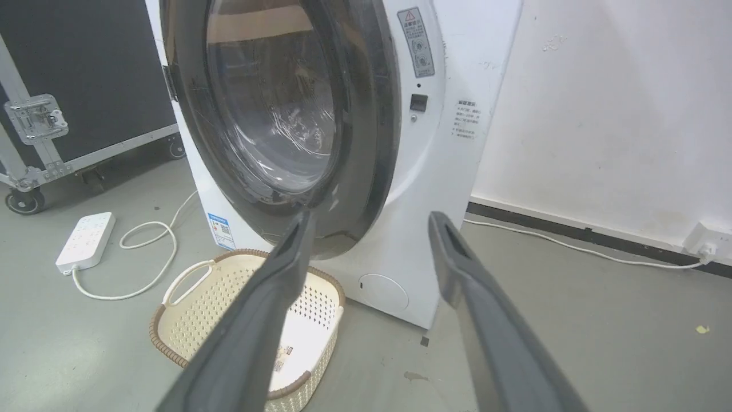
What is the direct line distance between the point at x=574, y=306 and the white washing machine at pixel x=446, y=172?
approximately 59.3 centimeters
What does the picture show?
A gripper reaches toward a white front-loading washing machine with a woven-look plastic basket on the grey floor in front of it.
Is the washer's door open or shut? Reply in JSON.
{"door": "open"}
how far the point at pixel x=86, y=240 from the white wall at pixel x=600, y=115
approximately 149.0 centimeters
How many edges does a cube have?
A cube has 12 edges.
Which is nearest the camera out of the point at x=343, y=274 and the white wall at pixel x=600, y=115?
the point at x=343, y=274
Looking at this photo, is the white washing machine at pixel x=446, y=172 farther from the camera than the point at pixel x=86, y=240? (yes/no)
no
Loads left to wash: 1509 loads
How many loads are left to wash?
There are 1509 loads left to wash.
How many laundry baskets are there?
There is one laundry basket.
